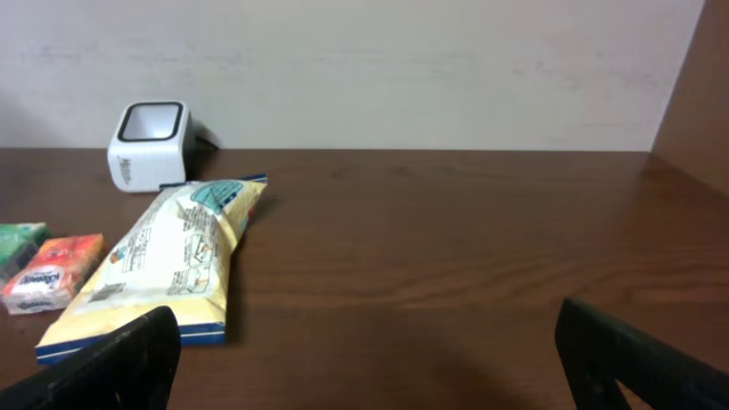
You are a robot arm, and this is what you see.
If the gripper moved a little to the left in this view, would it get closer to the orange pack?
yes
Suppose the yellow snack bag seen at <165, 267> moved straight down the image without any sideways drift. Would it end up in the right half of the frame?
no
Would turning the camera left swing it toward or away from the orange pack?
toward
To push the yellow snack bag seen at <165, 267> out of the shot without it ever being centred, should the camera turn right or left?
right
